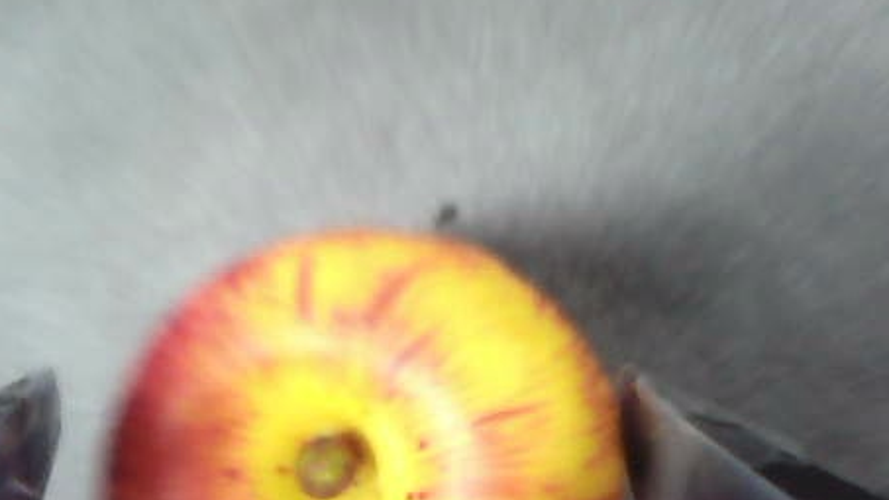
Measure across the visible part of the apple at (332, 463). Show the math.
Physical size ≈ 6.2 cm
Opposite edges: (106, 463), (621, 463)
Size in the image = 621 − 106 = 515 px
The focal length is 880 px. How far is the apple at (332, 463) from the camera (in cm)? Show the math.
Distance from the camera = focal length × physical size ÷ size in the image = 880 × 6.2 ÷ 515 = 10.6 cm
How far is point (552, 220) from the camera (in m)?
0.172
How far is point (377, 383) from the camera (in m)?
0.102
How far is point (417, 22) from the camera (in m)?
0.182
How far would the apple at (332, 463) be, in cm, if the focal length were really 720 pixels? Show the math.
Distance from the camera = focal length × physical size ÷ size in the image = 720 × 6.2 ÷ 515 = 8.7 cm
